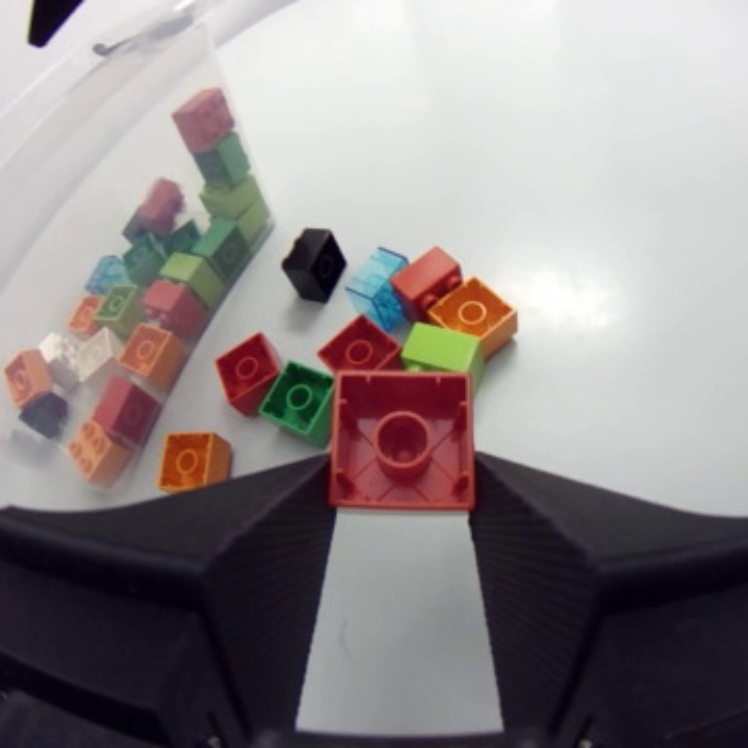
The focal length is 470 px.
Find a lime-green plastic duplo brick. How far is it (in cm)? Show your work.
Pixel: (441, 350)
Edge pixels: (406, 342), (482, 364)
Size in the image = sqrt((482 - 406)^2 + (364 - 342)^2) = 79 px
True size ≈ 3.5 cm
Depth = focal length * true size / size in the image = 470 * 3.5 / 79 = 20.8 cm
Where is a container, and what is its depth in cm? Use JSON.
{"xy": [113, 158], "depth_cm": 18.5}
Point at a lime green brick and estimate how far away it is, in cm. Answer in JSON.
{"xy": [121, 304], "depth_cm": 21.9}
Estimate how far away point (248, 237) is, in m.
0.307
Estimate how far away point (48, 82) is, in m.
0.246
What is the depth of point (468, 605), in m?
0.174
